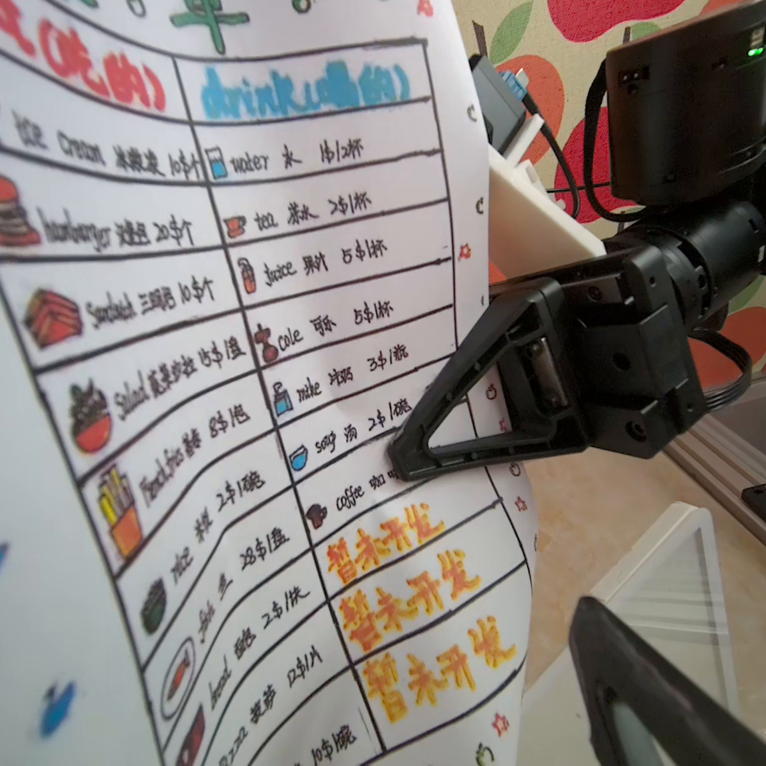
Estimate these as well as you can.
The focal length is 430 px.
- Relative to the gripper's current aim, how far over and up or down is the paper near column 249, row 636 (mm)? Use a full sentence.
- In the wrist camera view, aligning the jaws with the paper takes a move of 32 mm left and 30 mm down.
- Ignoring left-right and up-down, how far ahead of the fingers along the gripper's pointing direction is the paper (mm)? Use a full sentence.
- The forward offset of the paper from the gripper's fingertips along the tool axis is 16 mm.
